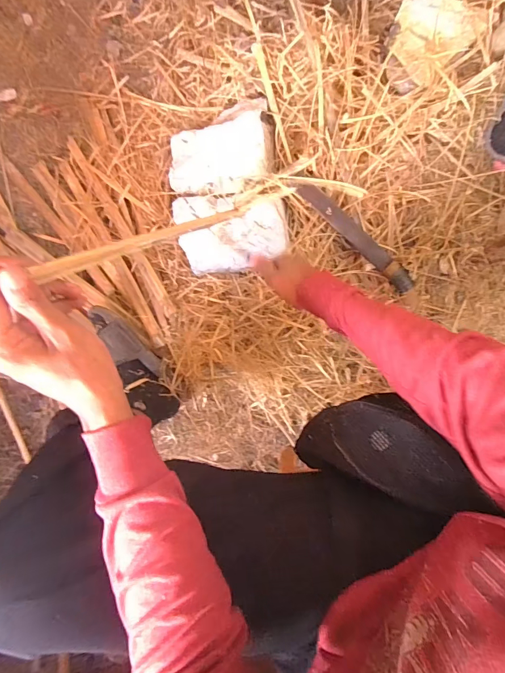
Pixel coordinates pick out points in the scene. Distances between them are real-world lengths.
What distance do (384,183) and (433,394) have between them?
45.6cm

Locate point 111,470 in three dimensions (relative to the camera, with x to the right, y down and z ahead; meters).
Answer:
(-0.109, 0.104, 0.293)

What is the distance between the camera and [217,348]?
673 mm

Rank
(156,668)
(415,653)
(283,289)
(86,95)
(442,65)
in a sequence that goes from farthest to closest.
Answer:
(86,95)
(442,65)
(283,289)
(156,668)
(415,653)

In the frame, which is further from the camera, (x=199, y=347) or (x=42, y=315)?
(x=199, y=347)

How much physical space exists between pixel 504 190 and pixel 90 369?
0.705m

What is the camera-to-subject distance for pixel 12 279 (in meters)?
0.249

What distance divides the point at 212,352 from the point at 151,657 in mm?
434

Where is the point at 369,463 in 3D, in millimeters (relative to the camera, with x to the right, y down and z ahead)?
(128, 140, 414)

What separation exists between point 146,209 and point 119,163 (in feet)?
0.358

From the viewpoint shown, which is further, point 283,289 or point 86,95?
point 86,95

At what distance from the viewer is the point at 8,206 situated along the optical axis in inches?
33.10

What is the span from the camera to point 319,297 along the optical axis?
46.9cm

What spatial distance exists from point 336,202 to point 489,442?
1.551ft

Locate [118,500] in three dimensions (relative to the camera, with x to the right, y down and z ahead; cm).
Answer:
(-10.3, 12.6, 29.0)

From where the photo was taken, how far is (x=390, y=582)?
345 millimetres

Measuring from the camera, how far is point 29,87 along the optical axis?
85.0cm

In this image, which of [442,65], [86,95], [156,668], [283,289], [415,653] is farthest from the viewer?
[86,95]

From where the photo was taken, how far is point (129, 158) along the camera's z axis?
78.3 cm

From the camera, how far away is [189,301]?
0.735 metres

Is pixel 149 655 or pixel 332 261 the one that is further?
pixel 332 261

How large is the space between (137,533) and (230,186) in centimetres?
55.9

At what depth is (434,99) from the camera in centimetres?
61.8
